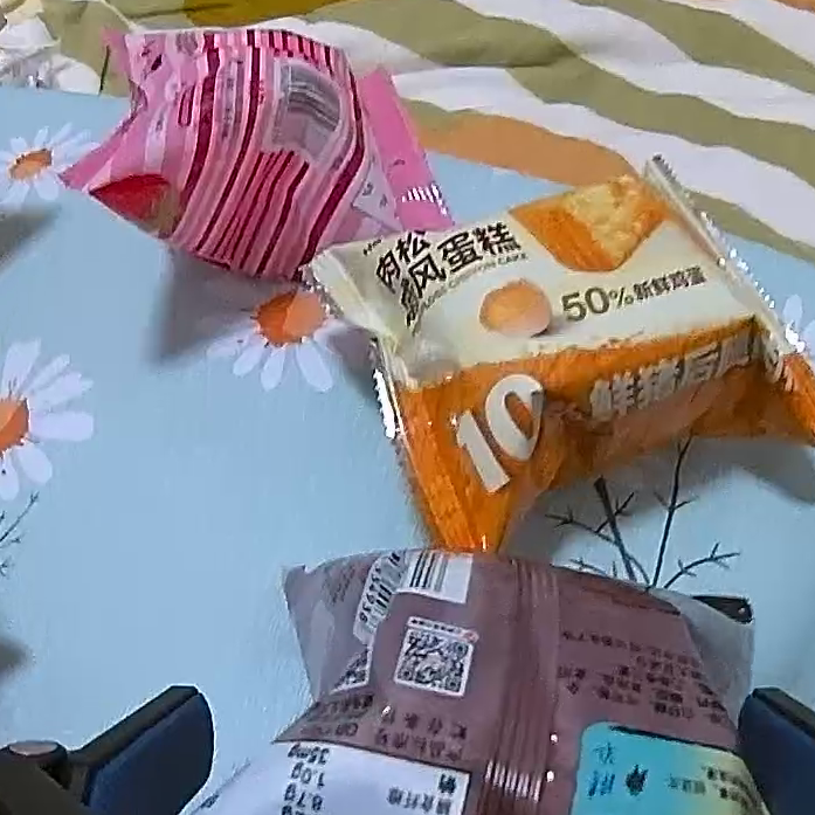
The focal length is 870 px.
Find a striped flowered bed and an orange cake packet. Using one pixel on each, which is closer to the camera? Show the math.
Striped flowered bed: pixel (691, 66), depth ≈ 66.3 cm
Orange cake packet: pixel (574, 358), depth ≈ 18.7 cm
Comparison: 18.7 < 66.3
Closer to the camera: orange cake packet
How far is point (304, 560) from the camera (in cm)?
21.9
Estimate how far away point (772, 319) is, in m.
0.203
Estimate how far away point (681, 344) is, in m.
0.192
